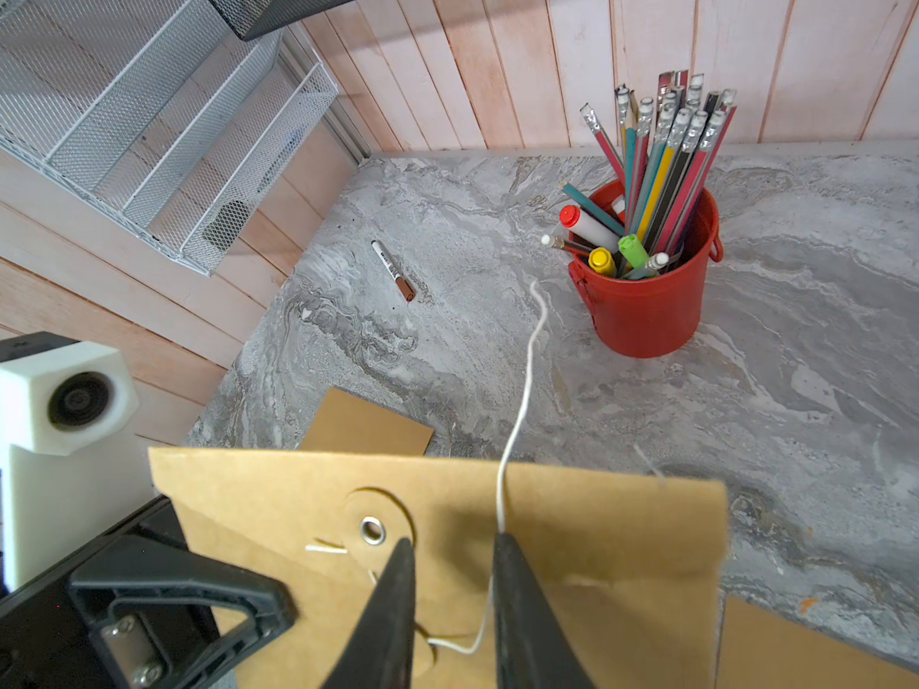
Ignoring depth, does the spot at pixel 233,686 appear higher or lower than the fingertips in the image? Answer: lower
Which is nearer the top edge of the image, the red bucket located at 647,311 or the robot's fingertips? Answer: the red bucket located at 647,311
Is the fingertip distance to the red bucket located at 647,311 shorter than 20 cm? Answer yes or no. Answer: no
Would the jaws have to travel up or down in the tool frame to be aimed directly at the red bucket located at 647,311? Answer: down
